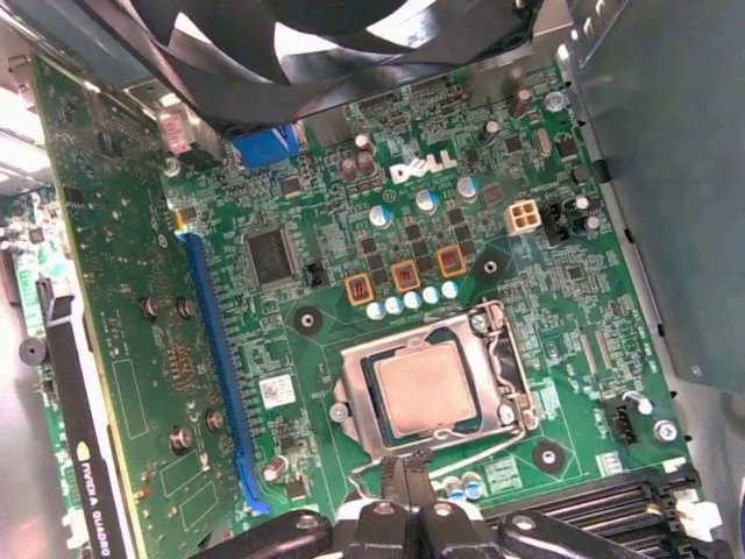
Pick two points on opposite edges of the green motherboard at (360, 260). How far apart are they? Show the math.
Physical size: about 17.9 cm
Endpoints: (88, 322), (605, 205)
Apparent size = sqrt((605 - 88)^2 + (322 - 205)^2) = 530 px
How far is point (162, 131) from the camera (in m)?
0.170
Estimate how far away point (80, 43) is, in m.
0.131
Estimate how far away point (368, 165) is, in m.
0.177
